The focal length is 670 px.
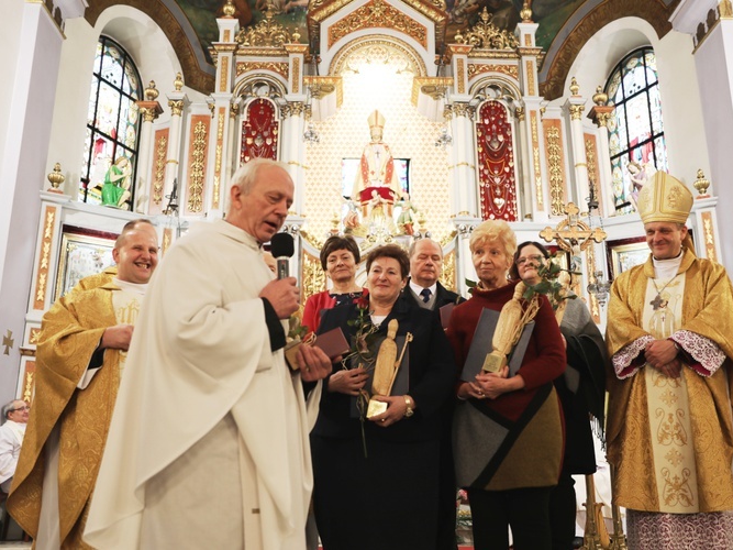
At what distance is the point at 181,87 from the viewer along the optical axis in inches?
417

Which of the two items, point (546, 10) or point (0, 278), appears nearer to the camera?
point (0, 278)

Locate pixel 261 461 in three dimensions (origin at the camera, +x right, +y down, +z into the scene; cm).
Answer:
(-28, 49, 178)

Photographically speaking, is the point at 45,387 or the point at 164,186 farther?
the point at 164,186

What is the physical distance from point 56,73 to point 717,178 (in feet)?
24.9

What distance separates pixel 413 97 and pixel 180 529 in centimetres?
1006

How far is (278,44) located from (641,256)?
665cm

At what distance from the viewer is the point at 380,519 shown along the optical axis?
8.03 ft

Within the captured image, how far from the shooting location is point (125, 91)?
11.1 m

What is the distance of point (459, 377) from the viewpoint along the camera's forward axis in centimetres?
276

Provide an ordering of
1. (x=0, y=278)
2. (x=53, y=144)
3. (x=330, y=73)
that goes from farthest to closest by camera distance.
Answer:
1. (x=330, y=73)
2. (x=53, y=144)
3. (x=0, y=278)

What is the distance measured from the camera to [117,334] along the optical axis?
2818 millimetres

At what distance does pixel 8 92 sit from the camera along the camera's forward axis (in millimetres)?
6756

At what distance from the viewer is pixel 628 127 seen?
1103 centimetres

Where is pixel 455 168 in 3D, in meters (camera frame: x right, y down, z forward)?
(1.38, -1.65, 10.40)

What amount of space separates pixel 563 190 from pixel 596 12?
314 centimetres

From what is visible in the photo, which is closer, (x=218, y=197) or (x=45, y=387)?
(x=45, y=387)

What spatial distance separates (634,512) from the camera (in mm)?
2935

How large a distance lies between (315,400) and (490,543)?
874mm

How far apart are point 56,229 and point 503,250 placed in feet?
21.0

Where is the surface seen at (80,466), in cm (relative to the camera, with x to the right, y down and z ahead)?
(-118, 79, 278)

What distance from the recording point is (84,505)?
8.89 ft

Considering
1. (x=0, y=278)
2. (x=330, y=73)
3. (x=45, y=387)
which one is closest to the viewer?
(x=45, y=387)
